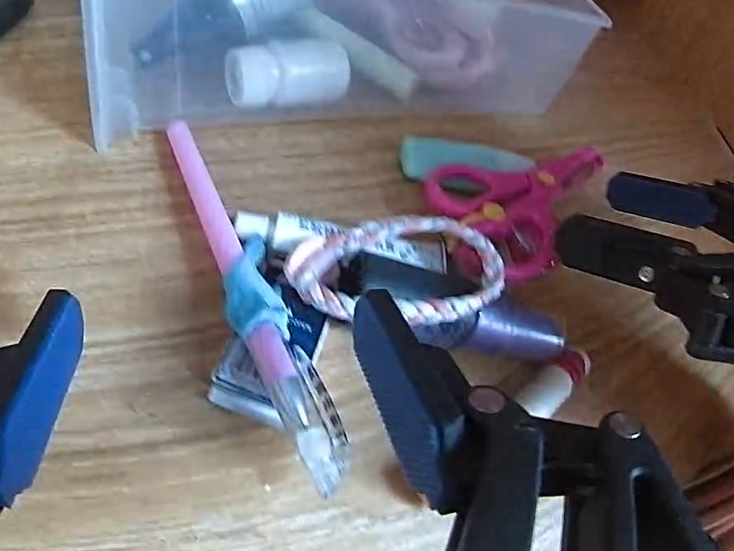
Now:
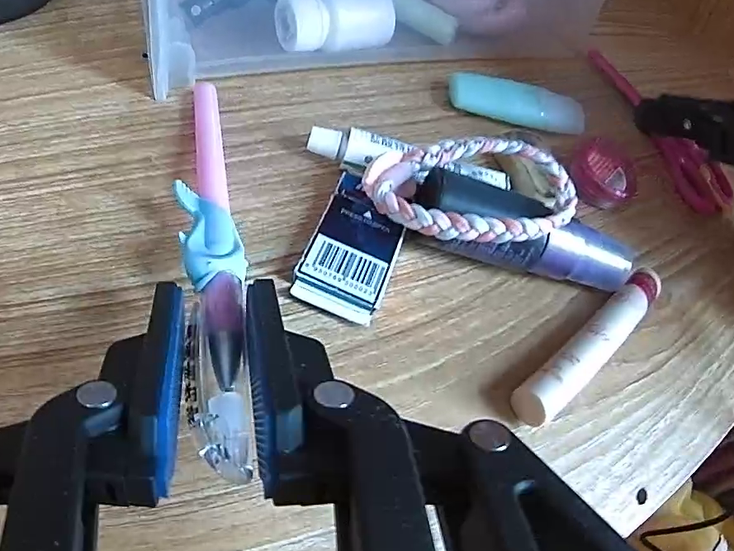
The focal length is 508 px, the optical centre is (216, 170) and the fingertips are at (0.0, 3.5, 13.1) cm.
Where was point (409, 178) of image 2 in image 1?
[332, 264]
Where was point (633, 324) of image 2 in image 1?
[555, 406]
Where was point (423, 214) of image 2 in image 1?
[348, 301]
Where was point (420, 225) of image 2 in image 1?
[344, 312]
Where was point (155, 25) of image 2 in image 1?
[95, 79]
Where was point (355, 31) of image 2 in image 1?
[305, 89]
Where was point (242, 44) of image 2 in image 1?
[190, 94]
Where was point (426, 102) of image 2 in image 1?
[374, 164]
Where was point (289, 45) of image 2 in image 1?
[237, 100]
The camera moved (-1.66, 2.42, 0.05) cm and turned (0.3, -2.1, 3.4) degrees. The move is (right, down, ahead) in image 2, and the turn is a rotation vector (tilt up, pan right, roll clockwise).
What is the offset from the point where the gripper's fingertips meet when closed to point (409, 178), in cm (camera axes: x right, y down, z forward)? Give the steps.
Match in image 1: (332, 264)
Lens distortion: small
Without the rotation = (332, 264) rotated by (-0.3, 2.1, -3.4) degrees = (357, 260)
Parallax in y = 260 - 178 = 82 px
Pixels from centre = 260 - 170 = 90 px
Depth = (focal length * move down - pixels from centre * move ahead) / parallax = (508 * 2.42 - 90 * 0.05) / 82 = (1229.36 - 4.5) / 82 = 1224.86 / 82 = 14.9 cm
Right of the camera ≈ 6.0 cm
Down from the camera ≈ 0.3 cm
From the fingertips = (right, down, depth) - fingertips = (6.0, 0.3, 14.9) - (0.0, 3.5, 13.1) = (6.0, -3.2, 1.8) cm
Between the fingers? no
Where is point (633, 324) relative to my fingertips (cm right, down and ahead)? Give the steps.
Match in image 1: (555, 406)
Lens distortion: too large to triangulate
Depth ≈ 12.3 cm
Right of the camera ≈ 14.2 cm
Down from the camera ≈ 5.3 cm
From the fingertips = (right, down, depth) - fingertips = (14.2, 5.3, 12.3) - (0.0, 3.5, 13.1) = (14.2, 1.8, -0.8) cm
Between the fingers? no
